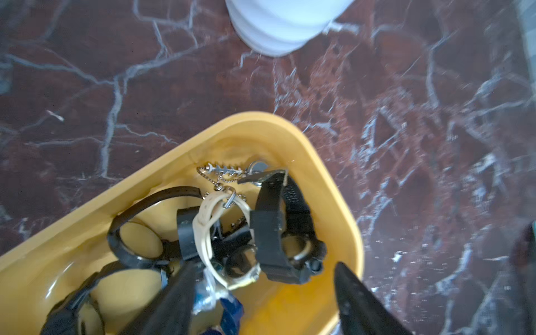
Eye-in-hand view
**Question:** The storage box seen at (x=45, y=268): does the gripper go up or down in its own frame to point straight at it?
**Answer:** down

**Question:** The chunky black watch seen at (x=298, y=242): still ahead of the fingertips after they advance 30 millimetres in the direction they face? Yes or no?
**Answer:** Yes

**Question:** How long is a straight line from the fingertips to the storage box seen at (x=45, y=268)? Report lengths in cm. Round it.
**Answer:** 16

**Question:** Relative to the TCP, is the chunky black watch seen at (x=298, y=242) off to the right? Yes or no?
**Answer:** Yes

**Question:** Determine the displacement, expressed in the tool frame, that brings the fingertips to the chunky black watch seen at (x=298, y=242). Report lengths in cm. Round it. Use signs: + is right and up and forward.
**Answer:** (3, -5, 6)

